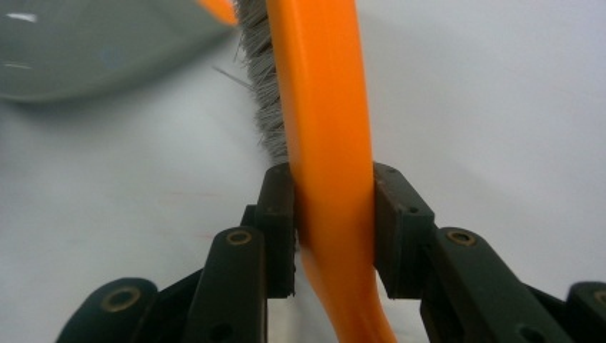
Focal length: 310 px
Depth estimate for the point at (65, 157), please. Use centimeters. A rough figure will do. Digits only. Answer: 20
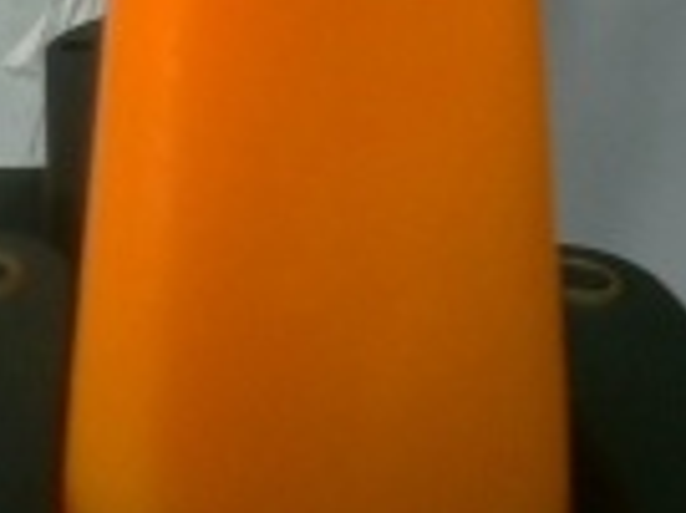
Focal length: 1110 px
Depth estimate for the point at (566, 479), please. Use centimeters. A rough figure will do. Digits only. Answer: 7
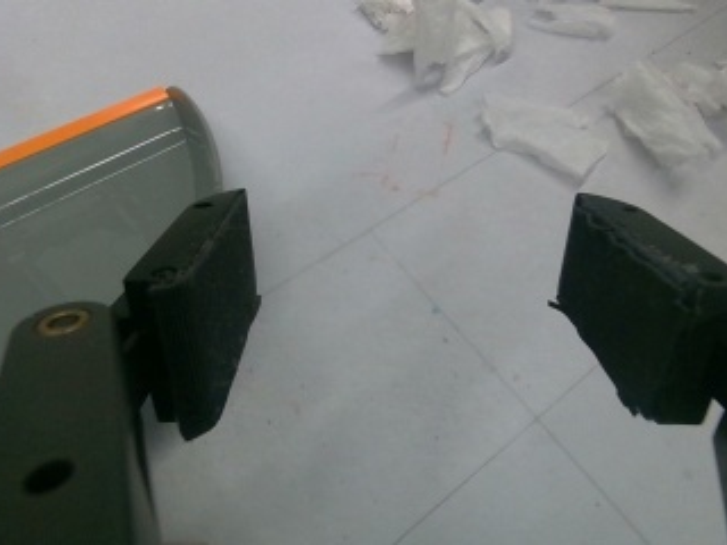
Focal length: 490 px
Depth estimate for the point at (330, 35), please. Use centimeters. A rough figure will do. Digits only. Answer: 26
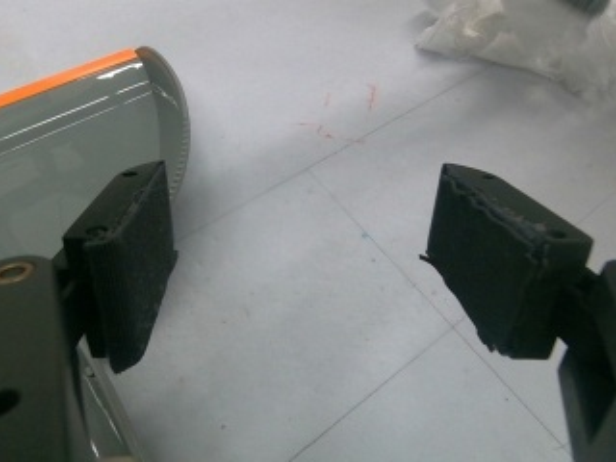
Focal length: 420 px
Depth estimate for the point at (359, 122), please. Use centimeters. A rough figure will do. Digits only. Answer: 21
